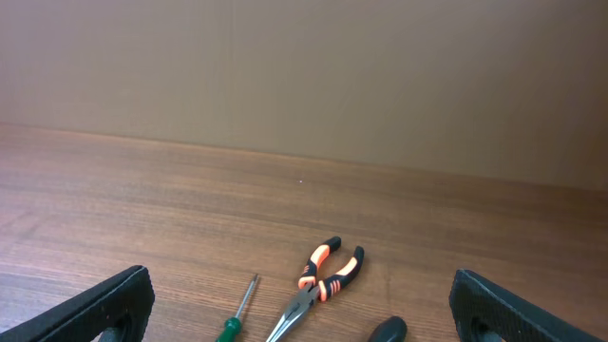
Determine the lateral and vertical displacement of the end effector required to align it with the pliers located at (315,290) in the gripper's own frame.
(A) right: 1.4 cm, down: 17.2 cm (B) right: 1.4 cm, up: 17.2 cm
A
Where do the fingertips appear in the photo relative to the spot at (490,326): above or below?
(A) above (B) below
A
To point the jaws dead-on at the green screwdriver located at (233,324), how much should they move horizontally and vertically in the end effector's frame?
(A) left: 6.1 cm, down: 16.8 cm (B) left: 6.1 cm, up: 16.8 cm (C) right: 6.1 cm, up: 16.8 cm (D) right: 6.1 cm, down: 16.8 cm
A
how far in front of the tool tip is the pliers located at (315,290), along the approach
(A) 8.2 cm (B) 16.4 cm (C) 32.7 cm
B
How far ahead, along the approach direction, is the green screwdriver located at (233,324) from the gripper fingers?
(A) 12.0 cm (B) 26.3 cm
A
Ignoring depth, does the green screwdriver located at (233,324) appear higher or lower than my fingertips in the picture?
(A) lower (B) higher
A
